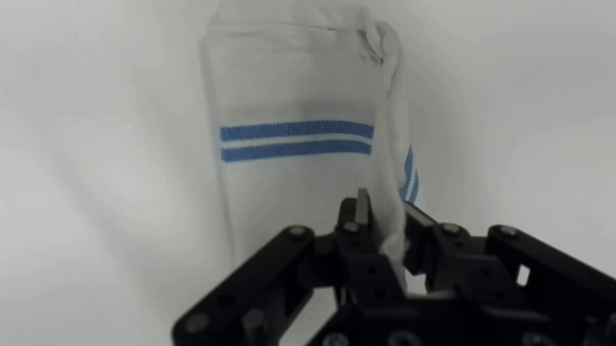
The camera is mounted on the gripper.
1. What's the z-distance of pixel [248, 269] from the camera?
Options: 0.035 m | 0.060 m | 0.104 m | 0.180 m
0.104 m
2. What's the z-distance of pixel [145, 325] from the camera?
Options: 0.286 m | 0.164 m
0.286 m
3. What's the z-distance of pixel [580, 95] from the camera?
Options: 0.065 m | 0.105 m | 0.274 m | 0.170 m
0.274 m
